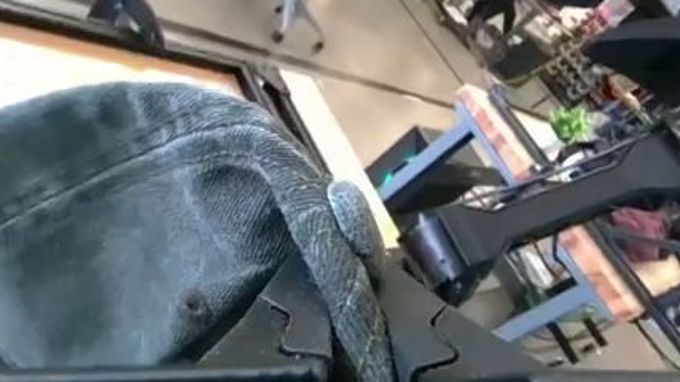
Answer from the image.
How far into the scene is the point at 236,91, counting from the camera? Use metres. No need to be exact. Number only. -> 0.69
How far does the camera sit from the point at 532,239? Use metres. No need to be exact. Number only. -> 0.54
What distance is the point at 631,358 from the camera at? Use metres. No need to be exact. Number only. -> 3.16
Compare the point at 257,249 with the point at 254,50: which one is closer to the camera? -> point at 257,249
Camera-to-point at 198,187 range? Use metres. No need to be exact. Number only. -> 0.10
